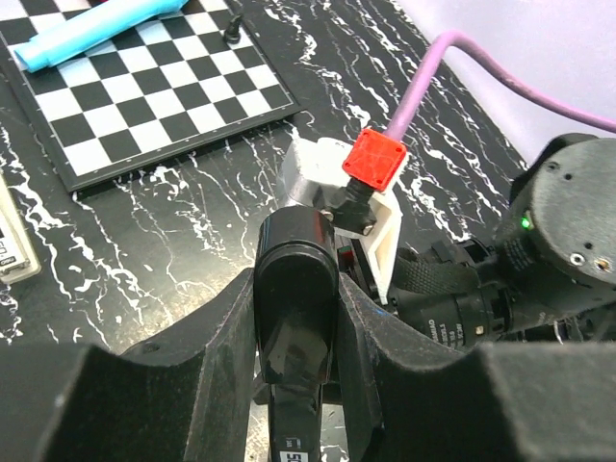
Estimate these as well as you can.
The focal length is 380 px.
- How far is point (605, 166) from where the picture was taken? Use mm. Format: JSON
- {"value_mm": 139}
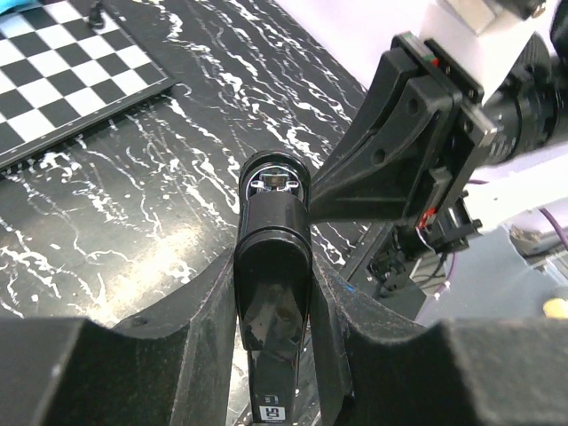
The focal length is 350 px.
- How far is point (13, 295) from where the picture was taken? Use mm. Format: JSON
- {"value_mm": 363}
